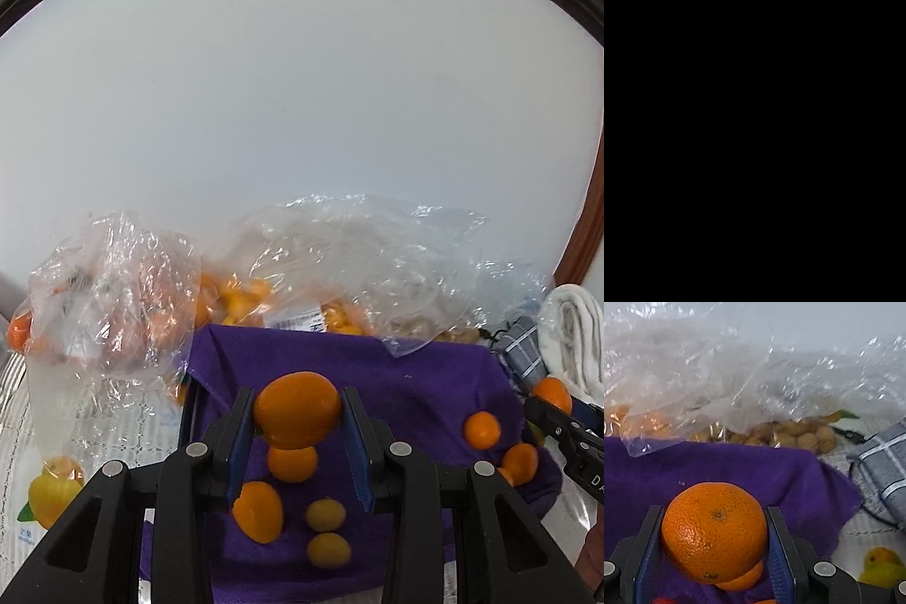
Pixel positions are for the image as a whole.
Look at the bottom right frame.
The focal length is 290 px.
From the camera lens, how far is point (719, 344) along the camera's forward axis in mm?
267

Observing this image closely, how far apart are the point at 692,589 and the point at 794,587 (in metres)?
0.139

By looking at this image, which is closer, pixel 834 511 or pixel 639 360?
pixel 834 511

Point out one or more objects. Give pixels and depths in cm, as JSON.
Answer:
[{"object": "round dimpled orange mandarin", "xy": [714, 532], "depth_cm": 9.4}]

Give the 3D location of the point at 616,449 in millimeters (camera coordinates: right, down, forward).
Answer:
(-132, -3, 255)

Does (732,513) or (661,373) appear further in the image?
(661,373)

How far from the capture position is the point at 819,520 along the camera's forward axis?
8.09 inches

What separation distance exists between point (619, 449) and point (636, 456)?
1.46 inches

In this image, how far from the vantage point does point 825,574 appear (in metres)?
0.078

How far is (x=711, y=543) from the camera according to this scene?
0.093 m

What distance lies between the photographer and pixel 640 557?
0.261 ft

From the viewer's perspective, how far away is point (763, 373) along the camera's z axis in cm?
24.2

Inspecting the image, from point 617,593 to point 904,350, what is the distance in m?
0.292

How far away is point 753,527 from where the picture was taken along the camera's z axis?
0.101m

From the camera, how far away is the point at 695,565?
92 mm

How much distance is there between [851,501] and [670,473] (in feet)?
0.548

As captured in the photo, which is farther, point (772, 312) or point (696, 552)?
point (772, 312)

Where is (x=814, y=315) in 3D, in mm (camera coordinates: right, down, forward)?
(74, -159, 308)
